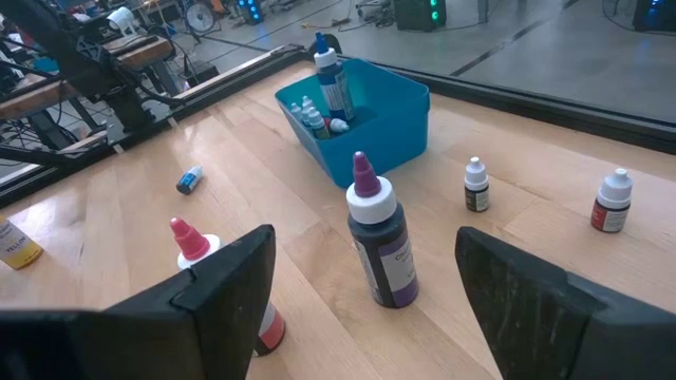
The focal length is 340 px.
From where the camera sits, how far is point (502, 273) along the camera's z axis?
3.17 inches

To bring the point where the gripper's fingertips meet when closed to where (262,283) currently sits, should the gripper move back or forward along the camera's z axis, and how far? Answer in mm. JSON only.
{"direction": "back", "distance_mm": 23}

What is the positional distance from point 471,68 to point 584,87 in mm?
730

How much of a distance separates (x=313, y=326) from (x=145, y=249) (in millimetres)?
239

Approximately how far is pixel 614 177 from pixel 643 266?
5.8 centimetres

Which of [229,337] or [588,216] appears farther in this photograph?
[588,216]

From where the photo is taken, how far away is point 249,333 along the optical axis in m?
0.079

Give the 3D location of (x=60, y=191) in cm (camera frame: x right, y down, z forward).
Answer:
(-47.5, 0.3, 57.9)

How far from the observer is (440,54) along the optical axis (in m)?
2.666

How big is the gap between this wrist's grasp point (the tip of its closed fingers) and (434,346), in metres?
0.137

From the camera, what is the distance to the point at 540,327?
6.8 centimetres

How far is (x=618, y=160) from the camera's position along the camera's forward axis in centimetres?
28.2

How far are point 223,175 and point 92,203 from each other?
0.734ft

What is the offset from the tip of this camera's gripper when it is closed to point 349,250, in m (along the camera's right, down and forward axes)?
(-0.001, 0.033, 0.182)

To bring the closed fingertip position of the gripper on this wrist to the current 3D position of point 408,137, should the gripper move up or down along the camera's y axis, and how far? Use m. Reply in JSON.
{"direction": "up", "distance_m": 0.071}

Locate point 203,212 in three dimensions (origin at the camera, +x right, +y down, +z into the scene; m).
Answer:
(-0.159, 0.027, 0.403)

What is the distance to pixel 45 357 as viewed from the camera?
1.44 inches

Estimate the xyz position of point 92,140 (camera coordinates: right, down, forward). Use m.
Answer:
(-0.489, -0.097, 0.673)

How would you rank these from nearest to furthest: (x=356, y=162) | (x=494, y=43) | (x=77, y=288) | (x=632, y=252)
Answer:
1. (x=356, y=162)
2. (x=632, y=252)
3. (x=77, y=288)
4. (x=494, y=43)

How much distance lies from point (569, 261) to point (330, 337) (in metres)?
0.171

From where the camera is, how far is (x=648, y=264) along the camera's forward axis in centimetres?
21.1

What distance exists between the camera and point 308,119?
1.424 feet

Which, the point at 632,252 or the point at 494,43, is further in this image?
the point at 494,43

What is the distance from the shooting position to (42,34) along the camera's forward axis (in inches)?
19.59

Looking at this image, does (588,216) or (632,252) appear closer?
(632,252)

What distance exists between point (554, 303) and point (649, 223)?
0.242 meters

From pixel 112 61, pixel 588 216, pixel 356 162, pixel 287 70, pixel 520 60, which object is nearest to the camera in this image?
pixel 356 162
